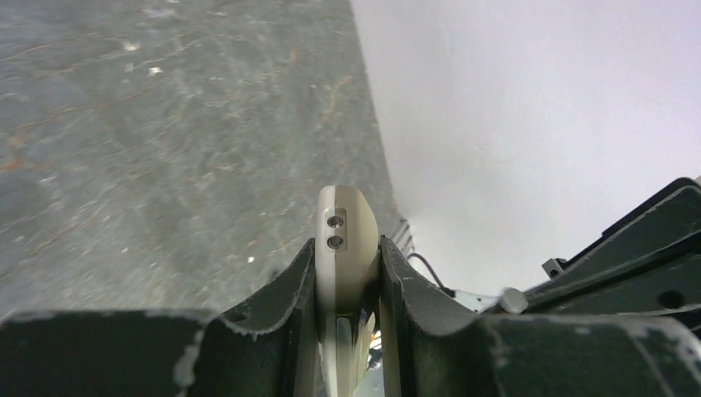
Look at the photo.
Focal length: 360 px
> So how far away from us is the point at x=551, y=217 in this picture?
Around 73.9 cm.
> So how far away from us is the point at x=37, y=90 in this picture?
Around 23.1 cm.
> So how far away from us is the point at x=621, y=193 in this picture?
Around 67.6 cm.
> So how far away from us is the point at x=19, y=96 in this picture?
Around 22.2 cm.
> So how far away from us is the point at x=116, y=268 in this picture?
Around 26.3 cm.
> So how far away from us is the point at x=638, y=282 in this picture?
Around 16.4 cm.
